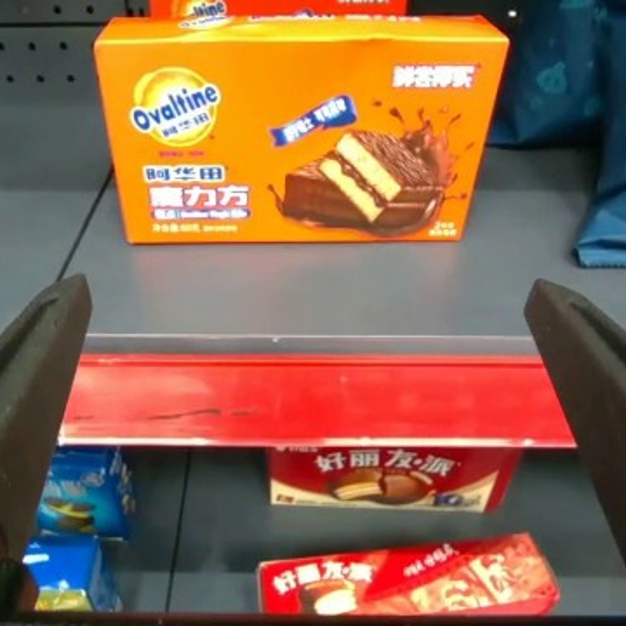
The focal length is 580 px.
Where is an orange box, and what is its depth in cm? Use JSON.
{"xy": [303, 129], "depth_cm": 27.4}
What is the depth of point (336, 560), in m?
0.480
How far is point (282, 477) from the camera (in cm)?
59.2
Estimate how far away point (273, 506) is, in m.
0.612
